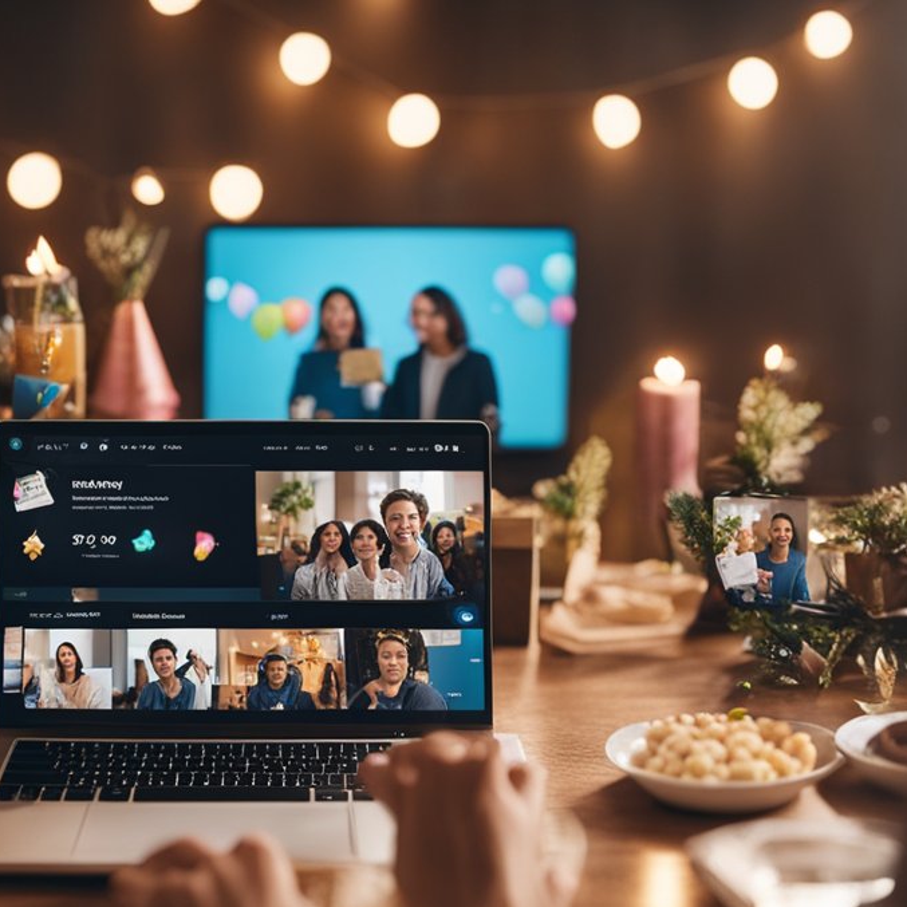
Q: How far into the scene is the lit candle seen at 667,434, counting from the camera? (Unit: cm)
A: Around 173.3 centimetres.
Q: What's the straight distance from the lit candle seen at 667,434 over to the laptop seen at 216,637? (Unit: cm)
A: roughly 55.6 centimetres
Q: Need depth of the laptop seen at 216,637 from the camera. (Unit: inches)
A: About 52.7 inches.
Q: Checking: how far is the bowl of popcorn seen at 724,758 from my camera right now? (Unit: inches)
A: Looks like 48.7 inches.
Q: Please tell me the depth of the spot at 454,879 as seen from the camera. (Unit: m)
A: Somewhere near 1.070 metres.
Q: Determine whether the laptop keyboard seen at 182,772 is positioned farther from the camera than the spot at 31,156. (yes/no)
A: No
